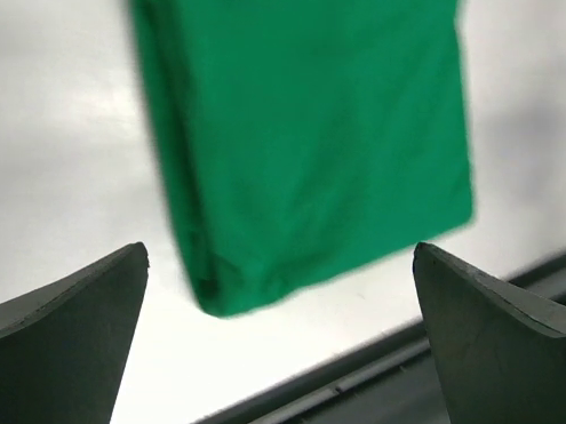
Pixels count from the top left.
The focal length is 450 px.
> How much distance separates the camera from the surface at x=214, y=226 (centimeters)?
23.8 cm.
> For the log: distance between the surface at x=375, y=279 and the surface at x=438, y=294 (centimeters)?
20.6 cm.
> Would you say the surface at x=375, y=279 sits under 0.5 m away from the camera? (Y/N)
Y.
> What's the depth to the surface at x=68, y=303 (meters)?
0.100 m.
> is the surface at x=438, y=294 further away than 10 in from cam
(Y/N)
N.
